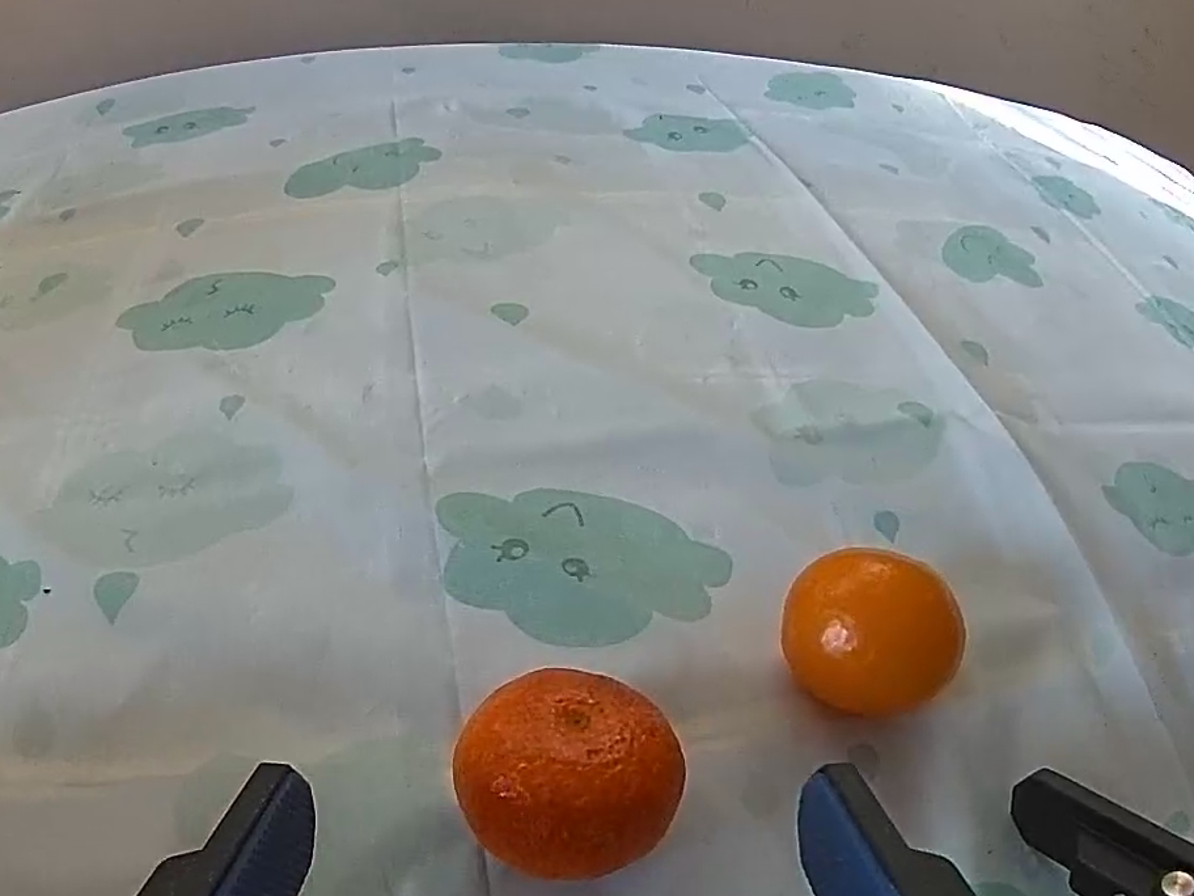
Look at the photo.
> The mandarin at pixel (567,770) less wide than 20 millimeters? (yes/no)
No.
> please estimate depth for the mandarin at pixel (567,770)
Roughly 124 millimeters.
